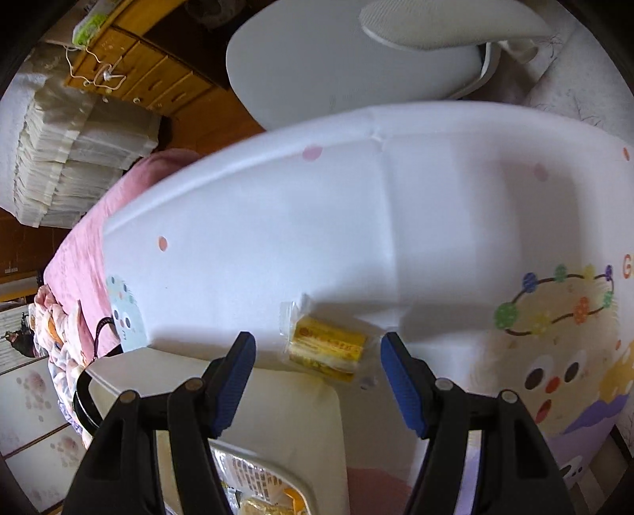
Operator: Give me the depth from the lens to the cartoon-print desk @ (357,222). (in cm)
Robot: 13.2 cm
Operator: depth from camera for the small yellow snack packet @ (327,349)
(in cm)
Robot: 12.7 cm
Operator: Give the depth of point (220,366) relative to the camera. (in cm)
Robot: 8.9 cm
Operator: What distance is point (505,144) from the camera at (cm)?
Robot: 9.7 cm
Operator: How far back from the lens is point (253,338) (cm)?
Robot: 11.7 cm
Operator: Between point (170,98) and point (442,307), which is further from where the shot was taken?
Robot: point (170,98)
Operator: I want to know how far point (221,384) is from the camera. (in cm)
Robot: 7.8 cm
